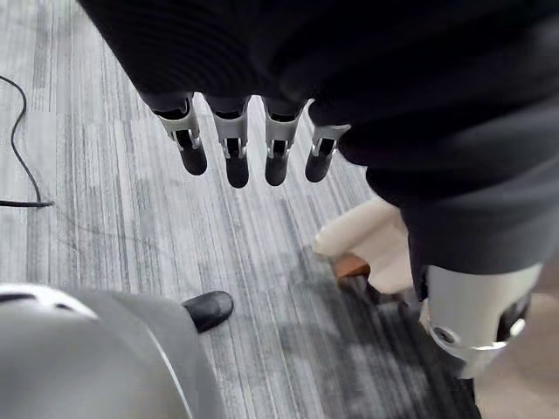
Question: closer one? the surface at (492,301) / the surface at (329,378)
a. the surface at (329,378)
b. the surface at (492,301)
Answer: b

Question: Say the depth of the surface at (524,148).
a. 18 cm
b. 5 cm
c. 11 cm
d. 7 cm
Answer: b

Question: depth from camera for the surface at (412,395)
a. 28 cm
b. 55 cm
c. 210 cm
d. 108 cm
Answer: b

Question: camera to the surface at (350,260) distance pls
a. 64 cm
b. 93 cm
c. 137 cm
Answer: a

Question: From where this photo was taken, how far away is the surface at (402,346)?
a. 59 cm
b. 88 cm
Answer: a

